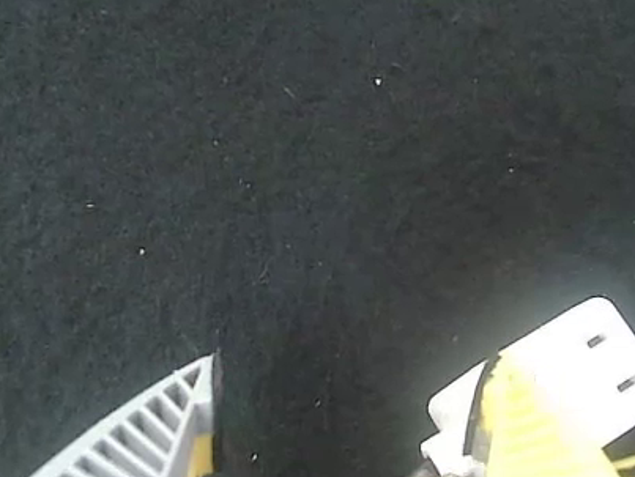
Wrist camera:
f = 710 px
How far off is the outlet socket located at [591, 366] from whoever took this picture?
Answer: 6.6 inches
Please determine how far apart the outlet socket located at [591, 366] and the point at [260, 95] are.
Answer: 4.3 inches
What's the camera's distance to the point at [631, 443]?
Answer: 7.2 inches
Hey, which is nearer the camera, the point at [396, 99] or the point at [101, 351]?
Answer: the point at [101, 351]
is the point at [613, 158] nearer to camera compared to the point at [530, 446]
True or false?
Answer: false
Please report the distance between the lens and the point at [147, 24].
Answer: 8.0 inches
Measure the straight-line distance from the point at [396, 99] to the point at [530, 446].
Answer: 5.2 inches
